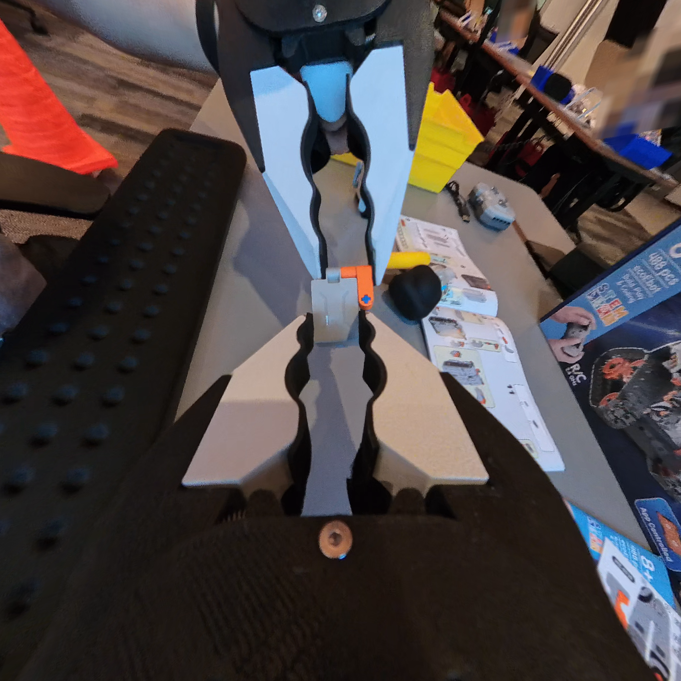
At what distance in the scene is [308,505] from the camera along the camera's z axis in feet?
0.622

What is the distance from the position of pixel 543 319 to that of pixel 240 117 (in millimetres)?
429

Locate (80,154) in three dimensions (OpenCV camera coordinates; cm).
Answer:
(-102.5, -73.4, 112.7)

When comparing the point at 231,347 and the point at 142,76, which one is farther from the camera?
the point at 142,76

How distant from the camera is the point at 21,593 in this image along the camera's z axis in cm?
11.9

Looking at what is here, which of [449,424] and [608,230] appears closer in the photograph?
[449,424]

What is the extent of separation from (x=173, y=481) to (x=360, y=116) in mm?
155

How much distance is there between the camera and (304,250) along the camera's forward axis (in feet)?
0.490

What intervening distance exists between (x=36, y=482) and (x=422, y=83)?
0.850 feet

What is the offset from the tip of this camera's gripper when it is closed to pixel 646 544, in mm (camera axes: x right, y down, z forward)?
(281, 199, 107)

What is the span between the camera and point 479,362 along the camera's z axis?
1.027ft

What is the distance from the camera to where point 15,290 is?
0.219 m

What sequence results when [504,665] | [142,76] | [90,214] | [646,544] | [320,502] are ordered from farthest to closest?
[142,76], [90,214], [646,544], [320,502], [504,665]

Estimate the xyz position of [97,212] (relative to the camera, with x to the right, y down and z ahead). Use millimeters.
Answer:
(-332, -174, 390)

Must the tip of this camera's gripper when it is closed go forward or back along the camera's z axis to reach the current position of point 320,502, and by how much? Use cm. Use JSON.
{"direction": "forward", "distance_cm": 4.0}

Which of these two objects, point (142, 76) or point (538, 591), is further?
point (142, 76)

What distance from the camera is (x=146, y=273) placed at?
0.220 metres

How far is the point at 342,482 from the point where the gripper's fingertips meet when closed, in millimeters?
126

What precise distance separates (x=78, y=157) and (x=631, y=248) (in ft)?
15.630

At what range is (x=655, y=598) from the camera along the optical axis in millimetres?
229

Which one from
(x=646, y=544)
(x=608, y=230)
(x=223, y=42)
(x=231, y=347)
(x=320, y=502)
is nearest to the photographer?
(x=223, y=42)

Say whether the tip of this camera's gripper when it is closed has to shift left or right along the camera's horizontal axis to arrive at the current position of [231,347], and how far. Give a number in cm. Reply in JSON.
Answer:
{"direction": "left", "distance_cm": 8.7}

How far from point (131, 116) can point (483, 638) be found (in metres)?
2.252

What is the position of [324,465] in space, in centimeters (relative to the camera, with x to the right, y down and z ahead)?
(-1.2, 9.0, 20.7)

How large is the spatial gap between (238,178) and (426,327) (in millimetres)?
277

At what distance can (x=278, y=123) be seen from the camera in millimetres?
132

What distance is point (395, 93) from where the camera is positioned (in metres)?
0.127
